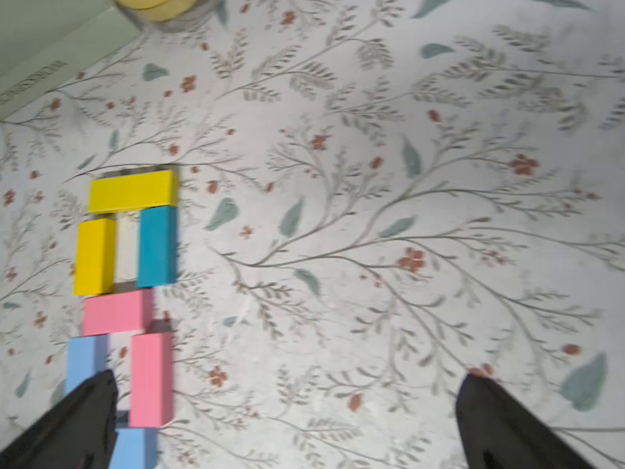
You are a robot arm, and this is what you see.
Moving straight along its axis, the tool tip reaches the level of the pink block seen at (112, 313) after 16.2 cm.
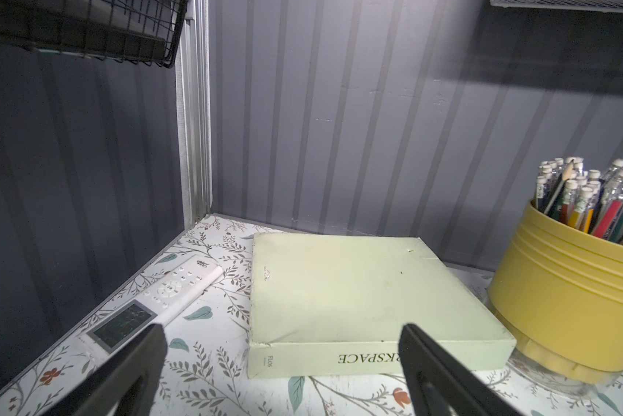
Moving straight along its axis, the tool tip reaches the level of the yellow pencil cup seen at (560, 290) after 9.8 cm.
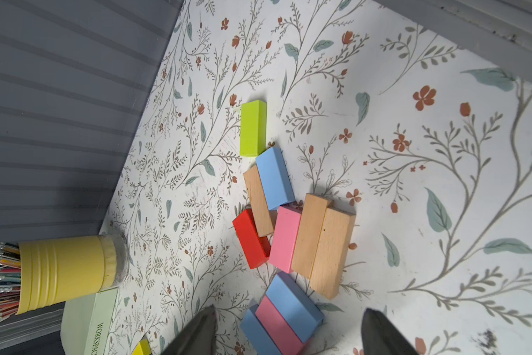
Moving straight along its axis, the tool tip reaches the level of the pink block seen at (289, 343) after 8.7 cm.
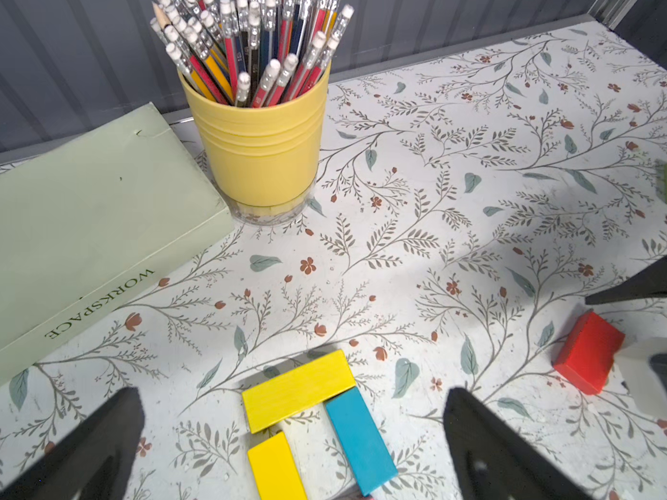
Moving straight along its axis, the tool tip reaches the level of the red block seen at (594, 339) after 14.1 cm.
